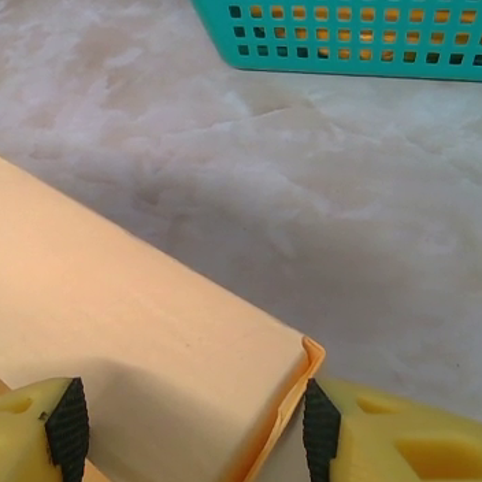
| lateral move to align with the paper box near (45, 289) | Left by 3.3 centimetres |
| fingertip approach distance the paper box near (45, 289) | 3.1 centimetres |
